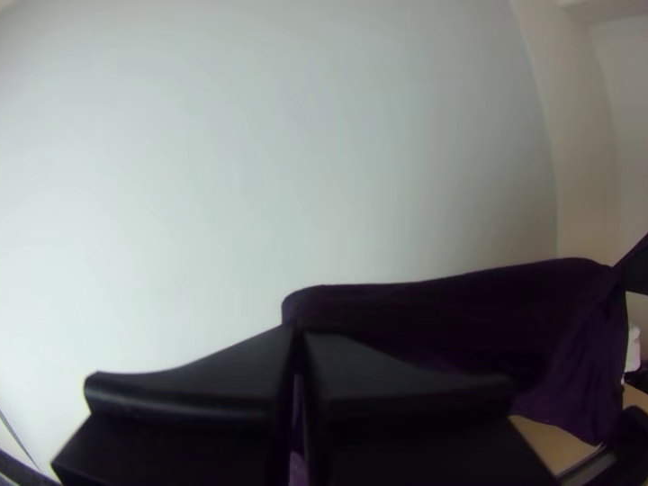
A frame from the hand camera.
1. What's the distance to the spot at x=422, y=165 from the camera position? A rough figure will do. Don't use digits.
Thirty-four centimetres.
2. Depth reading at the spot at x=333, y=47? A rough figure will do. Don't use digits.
Thirty-one centimetres.
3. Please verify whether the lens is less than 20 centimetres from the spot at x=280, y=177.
No.
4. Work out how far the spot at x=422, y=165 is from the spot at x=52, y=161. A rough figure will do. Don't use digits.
Fifty-two centimetres.
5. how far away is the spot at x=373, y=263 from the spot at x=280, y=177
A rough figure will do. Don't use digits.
Fourteen centimetres.
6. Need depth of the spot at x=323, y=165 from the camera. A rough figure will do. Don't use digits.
Thirty-four centimetres.
